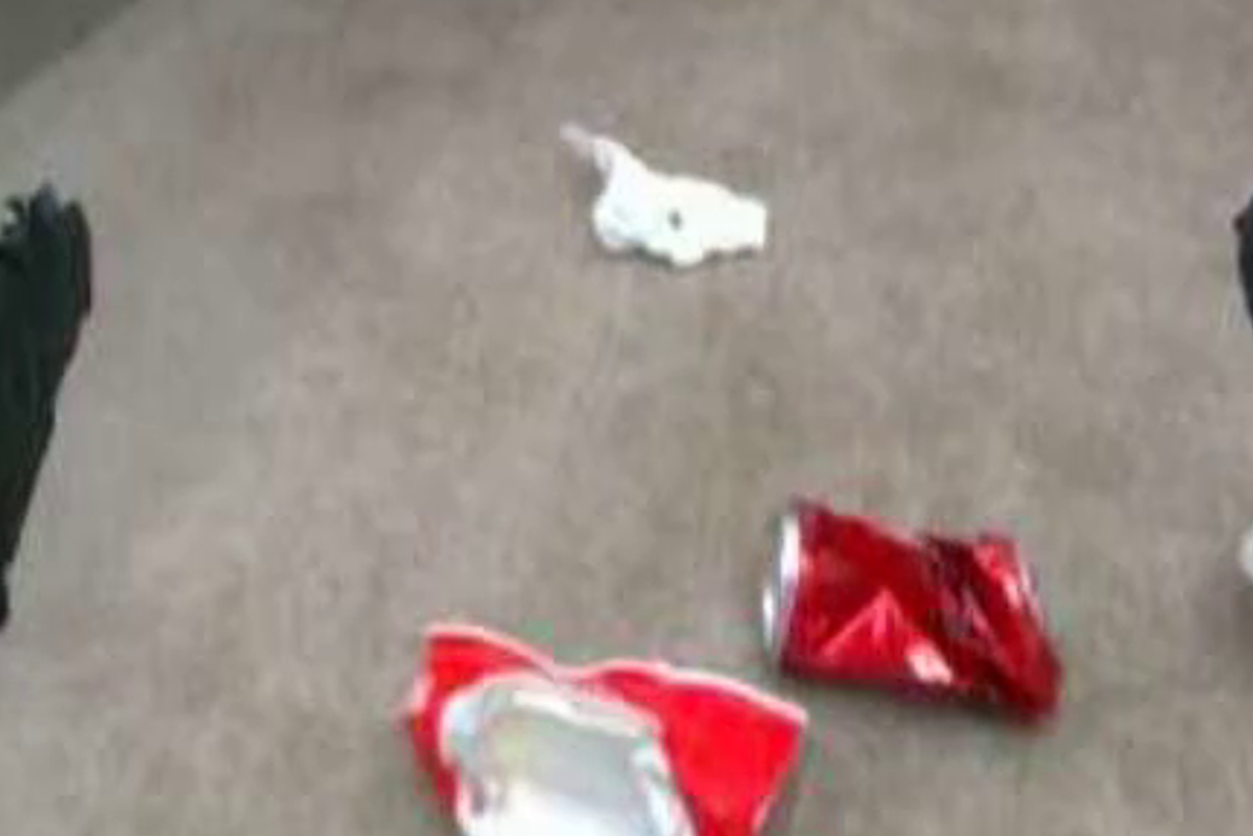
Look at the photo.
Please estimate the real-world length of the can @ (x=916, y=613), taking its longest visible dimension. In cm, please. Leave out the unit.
11.3
